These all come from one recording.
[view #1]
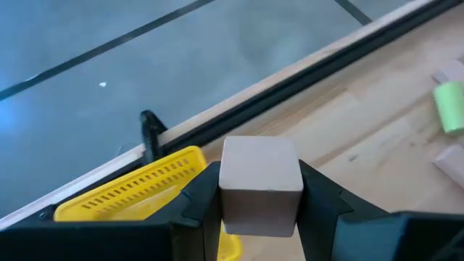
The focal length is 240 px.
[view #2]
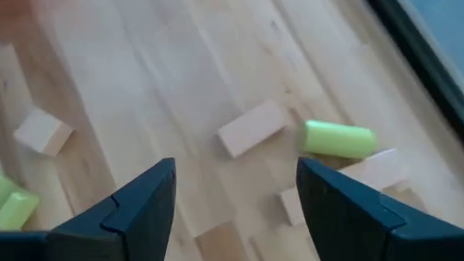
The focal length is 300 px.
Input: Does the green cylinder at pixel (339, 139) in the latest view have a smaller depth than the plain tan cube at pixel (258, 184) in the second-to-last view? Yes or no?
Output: No
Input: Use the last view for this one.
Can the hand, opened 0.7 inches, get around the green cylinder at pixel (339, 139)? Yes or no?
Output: No
